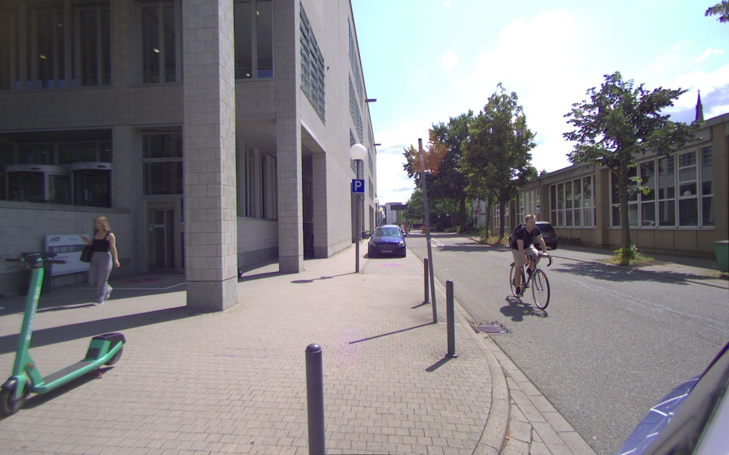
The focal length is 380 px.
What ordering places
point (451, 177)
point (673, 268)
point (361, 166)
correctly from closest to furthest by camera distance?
point (673, 268), point (361, 166), point (451, 177)

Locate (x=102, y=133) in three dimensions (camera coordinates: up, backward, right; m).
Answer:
(2.96, -12.94, -8.83)

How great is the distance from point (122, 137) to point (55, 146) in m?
6.10

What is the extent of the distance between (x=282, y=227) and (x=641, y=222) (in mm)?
17078

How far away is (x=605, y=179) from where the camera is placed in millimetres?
20579

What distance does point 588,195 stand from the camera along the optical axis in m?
23.8

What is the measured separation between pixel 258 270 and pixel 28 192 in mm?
9536

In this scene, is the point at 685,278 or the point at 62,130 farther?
the point at 62,130

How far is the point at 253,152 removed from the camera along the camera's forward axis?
52.2 ft

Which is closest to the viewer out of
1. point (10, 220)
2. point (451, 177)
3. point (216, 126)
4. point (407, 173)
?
point (216, 126)

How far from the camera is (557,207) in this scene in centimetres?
2823

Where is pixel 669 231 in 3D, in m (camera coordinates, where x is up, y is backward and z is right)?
(-0.32, -16.26, 13.35)

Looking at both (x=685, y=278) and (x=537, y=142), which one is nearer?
(x=685, y=278)

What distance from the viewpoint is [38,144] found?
45.4ft

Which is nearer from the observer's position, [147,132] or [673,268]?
[673,268]

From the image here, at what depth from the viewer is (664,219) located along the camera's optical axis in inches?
663

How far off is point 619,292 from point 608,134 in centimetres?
798

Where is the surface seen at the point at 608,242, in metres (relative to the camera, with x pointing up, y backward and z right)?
(-1.03, -20.57, 13.56)

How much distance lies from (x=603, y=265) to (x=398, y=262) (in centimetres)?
716

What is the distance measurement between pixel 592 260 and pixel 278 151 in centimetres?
1216

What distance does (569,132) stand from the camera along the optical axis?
1482 centimetres

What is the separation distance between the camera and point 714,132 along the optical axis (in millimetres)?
13436

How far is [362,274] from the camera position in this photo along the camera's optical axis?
11.2 meters
